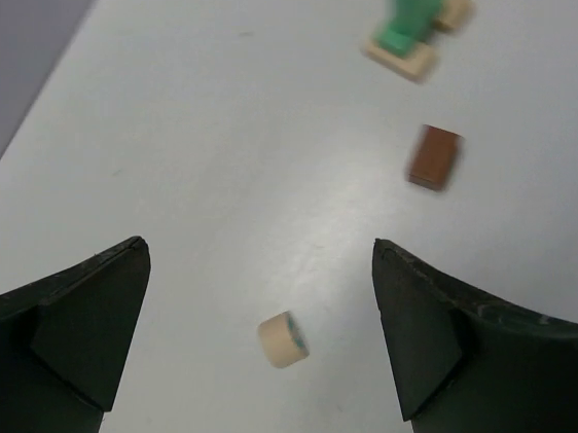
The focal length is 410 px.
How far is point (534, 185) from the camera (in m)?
0.326
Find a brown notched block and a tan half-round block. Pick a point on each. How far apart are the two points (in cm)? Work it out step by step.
Brown notched block: at (430, 168), depth: about 32.4 cm
Tan half-round block: at (282, 341), depth: about 34.7 cm
Offset across the image: about 18.9 cm
Depth offset = 34.7 - 32.4 = 2.3 cm
Total distance = sqrt(offset across the image^2 + depth offset^2) = sqrt(18.9^2 + 2.3^2) = 19.0 cm
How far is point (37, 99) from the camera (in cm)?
49.7
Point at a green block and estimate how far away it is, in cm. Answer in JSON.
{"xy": [417, 3], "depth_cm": 31.9}
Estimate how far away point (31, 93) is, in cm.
50.4
